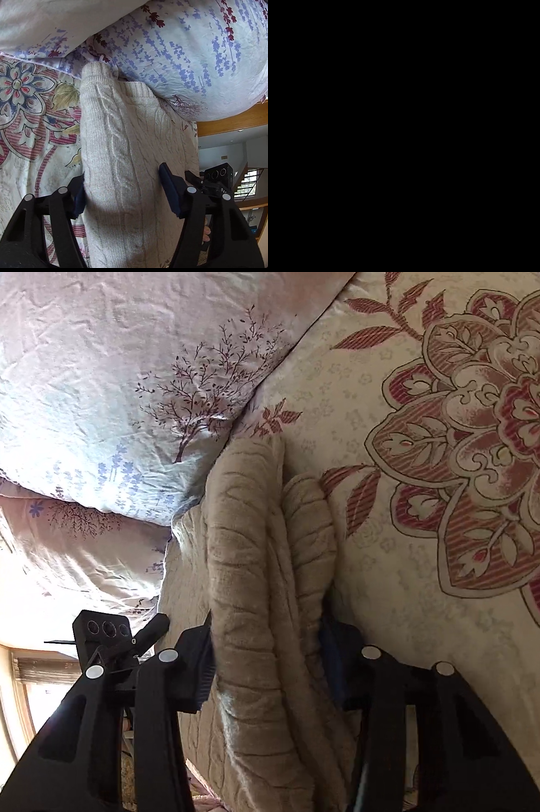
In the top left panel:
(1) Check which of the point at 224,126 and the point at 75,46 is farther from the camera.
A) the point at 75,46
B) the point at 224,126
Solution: B
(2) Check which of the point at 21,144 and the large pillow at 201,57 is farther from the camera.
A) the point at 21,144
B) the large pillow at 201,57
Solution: B
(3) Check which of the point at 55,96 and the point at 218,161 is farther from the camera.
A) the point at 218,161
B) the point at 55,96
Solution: A
